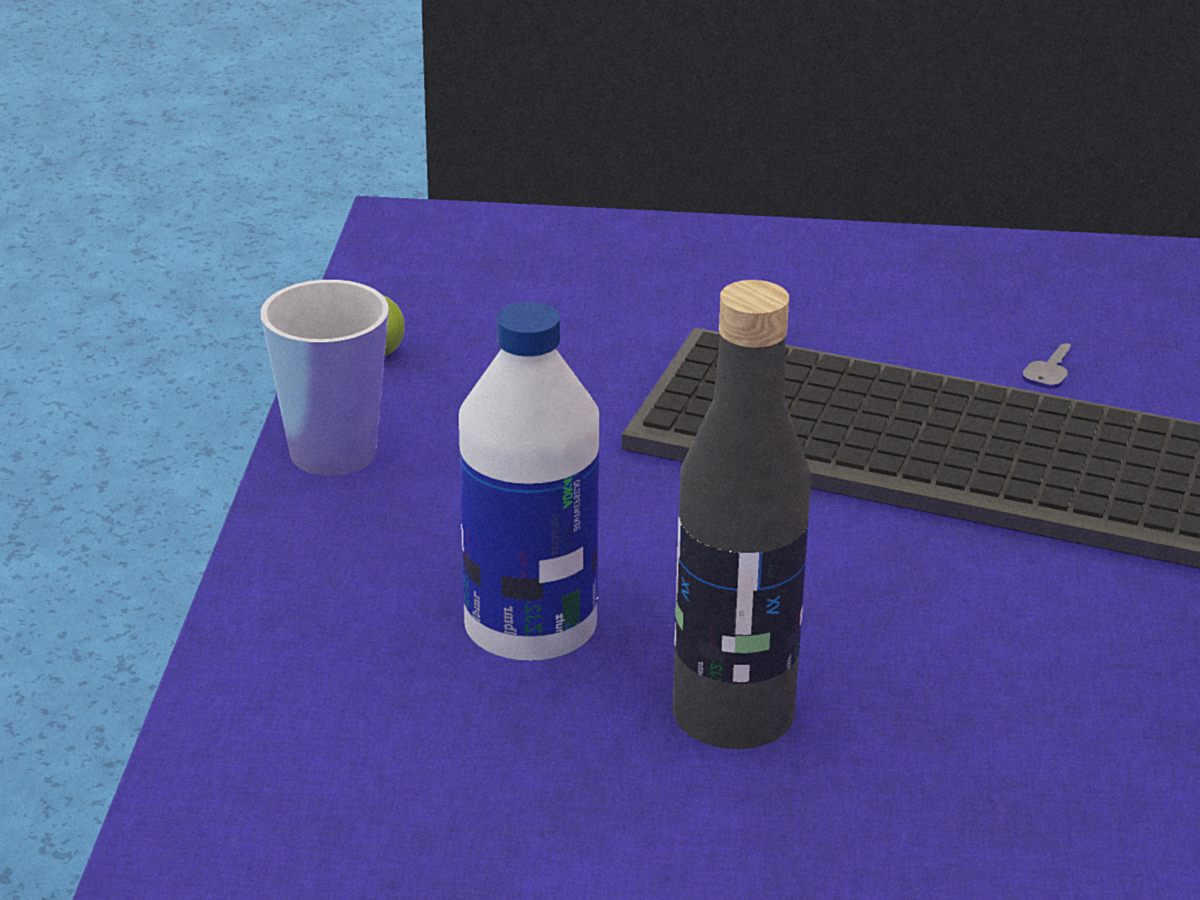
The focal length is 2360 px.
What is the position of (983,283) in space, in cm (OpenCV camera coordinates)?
(24.8, -10.8, 152.9)

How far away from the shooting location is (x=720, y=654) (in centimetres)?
110.4

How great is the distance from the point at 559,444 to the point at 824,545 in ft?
0.70

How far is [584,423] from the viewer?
1.14 meters

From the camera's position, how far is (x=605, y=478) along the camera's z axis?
133.1 cm

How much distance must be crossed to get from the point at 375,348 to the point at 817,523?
26.1 centimetres

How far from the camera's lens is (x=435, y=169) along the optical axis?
2.01 metres

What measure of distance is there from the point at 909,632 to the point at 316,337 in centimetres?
37.9

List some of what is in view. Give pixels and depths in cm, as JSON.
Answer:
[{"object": "bottle", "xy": [742, 538], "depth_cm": 106.7}, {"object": "keyboard", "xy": [962, 449], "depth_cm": 133.1}]

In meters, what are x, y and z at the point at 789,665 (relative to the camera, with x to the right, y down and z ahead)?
(0.090, 0.102, 1.121)

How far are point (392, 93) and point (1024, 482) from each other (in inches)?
84.71

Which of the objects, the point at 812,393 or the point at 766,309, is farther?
the point at 812,393

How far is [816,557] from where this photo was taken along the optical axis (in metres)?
1.27

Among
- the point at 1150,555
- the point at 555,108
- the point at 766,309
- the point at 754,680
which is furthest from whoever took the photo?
the point at 555,108

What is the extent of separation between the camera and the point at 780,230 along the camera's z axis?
5.212 feet

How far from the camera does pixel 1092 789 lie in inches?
43.75

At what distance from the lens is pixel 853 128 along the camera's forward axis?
195.2 centimetres
